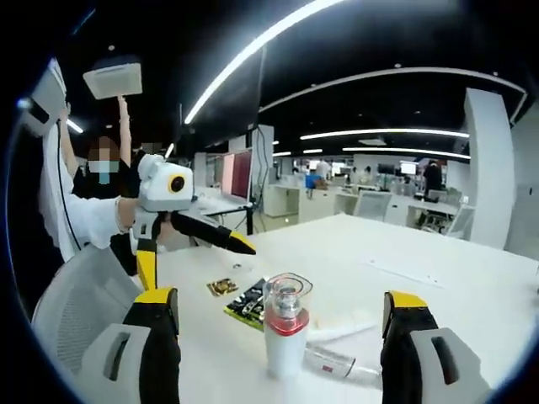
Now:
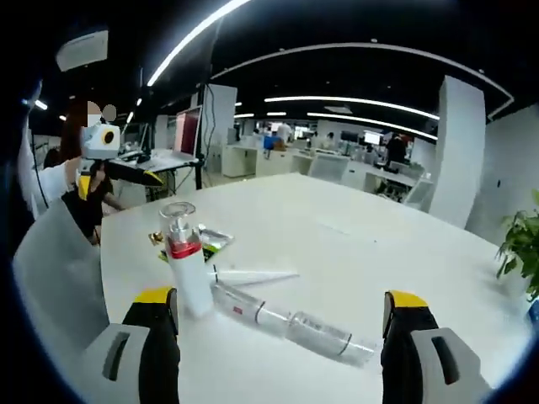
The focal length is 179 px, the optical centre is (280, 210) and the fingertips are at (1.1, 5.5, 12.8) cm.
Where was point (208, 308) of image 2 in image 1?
[295, 369]
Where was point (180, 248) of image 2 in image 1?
[288, 326]
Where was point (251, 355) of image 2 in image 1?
out of view
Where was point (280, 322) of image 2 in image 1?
[372, 377]
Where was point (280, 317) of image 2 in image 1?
[373, 372]
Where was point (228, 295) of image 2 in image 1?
[318, 356]
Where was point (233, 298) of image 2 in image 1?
[324, 358]
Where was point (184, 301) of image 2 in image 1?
[270, 366]
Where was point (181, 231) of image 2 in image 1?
[291, 309]
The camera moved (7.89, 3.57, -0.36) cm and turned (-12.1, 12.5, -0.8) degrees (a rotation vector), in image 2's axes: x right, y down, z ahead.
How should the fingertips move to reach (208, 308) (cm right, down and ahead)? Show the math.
Match in image 1: (295, 369)
Lens distortion: too large to triangulate
Depth ≈ 21.4 cm
Right of the camera ≈ -10.4 cm
Down from the camera ≈ 14.1 cm
From the fingertips = (right, down, depth) - fingertips = (-10.4, 14.1, 21.4) - (1.1, 5.5, 12.8) = (-11.5, 8.6, 8.6) cm
Is that point where the fingertips would close? no
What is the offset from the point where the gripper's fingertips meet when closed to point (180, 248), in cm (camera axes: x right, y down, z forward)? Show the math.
Match in image 1: (288, 326)
Lens distortion: too large to triangulate
Depth ≈ 16.0 cm
Right of the camera ≈ -10.3 cm
Down from the camera ≈ 3.9 cm
From the fingertips = (right, down, depth) - fingertips = (-10.3, 3.9, 16.0) - (1.1, 5.5, 12.8) = (-11.4, -1.6, 3.2) cm
Is that point where the fingertips would close? no
